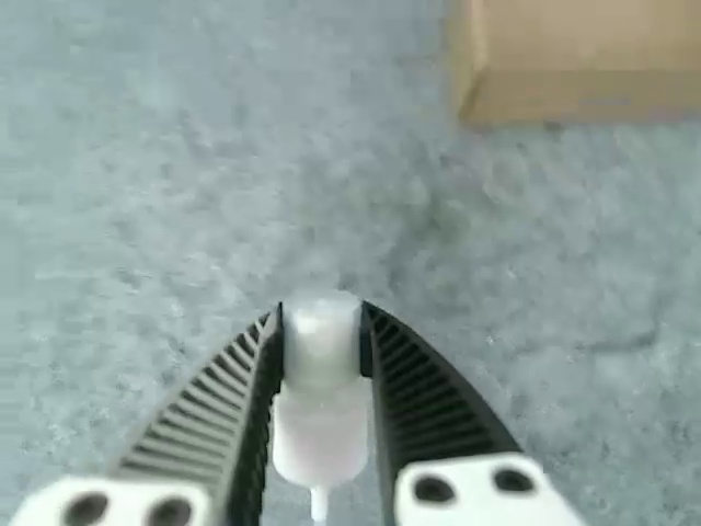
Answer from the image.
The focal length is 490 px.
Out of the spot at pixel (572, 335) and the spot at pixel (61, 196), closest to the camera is the spot at pixel (572, 335).
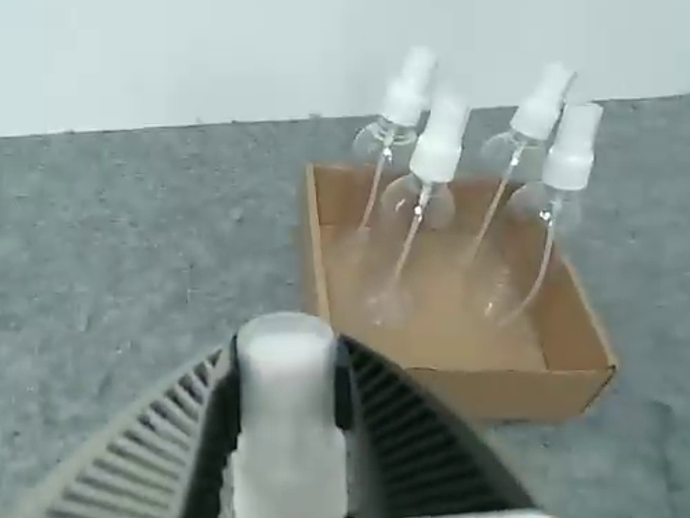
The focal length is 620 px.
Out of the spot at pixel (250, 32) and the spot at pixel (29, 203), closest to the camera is the spot at pixel (29, 203).
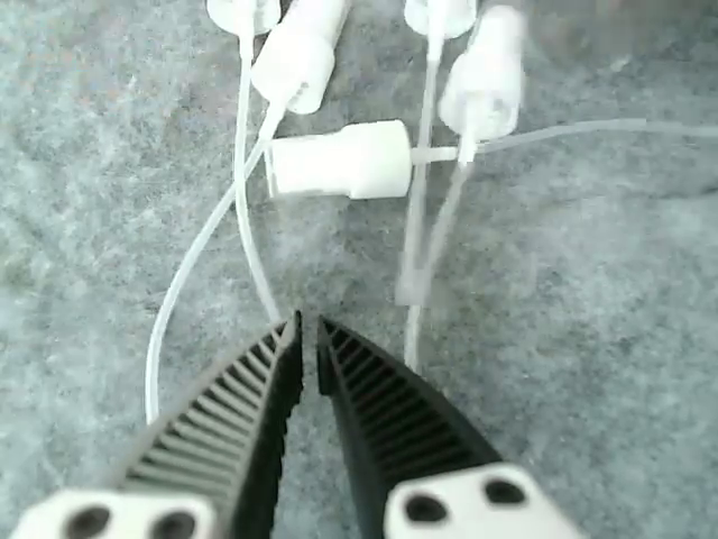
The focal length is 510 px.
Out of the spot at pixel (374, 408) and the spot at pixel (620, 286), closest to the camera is the spot at pixel (374, 408).
